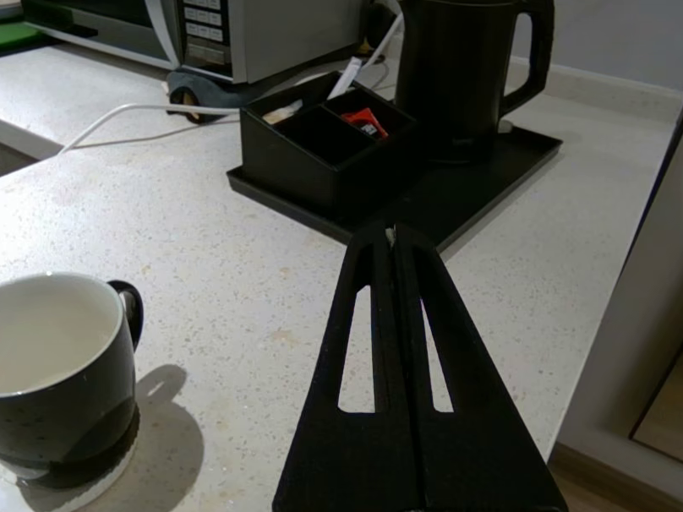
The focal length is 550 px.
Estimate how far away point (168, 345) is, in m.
0.41
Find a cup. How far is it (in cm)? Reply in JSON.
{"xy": [31, 346], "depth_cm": 31.3}
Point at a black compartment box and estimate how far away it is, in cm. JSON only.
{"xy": [339, 169], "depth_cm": 49.8}
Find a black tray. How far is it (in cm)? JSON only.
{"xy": [456, 190], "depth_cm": 59.5}
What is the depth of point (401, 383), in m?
0.09
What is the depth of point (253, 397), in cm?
37.1
